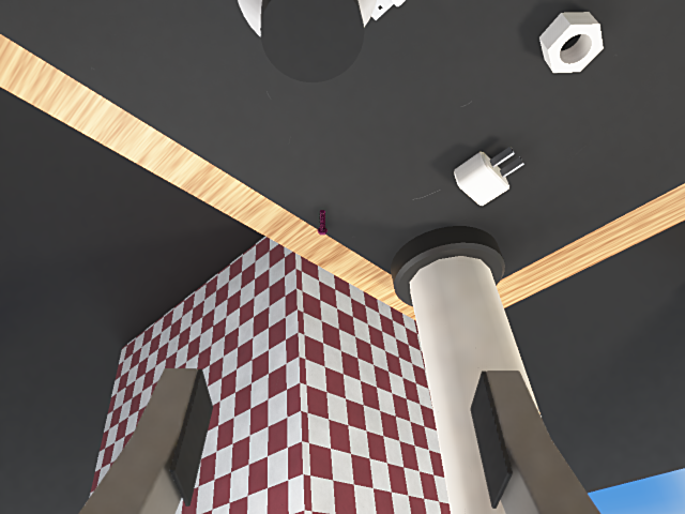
**What's the depth to the bolt located at column 322, row 223? (Unit: inches)**
13.9 inches.

**how far is the plug located at column 485, row 176 from the bolt located at column 322, row 223 in real life
(Unit: inches)**
4.5 inches.

**Find the depth of pixel column 16, row 54. (Unit: inches)**
9.7 inches.

**Quick one: depth of pixel column 108, row 278? (Unit: inches)**
54.6 inches.

**How much distance lies between the nut located at column 576, row 51 and pixel column 85, row 208, point to point? (Unit: inches)**
46.2 inches.

**Can you tell how much farther the camera is from the plug located at column 485, row 176 than from pixel column 425, row 6? (Unit: inches)**
2.7 inches.

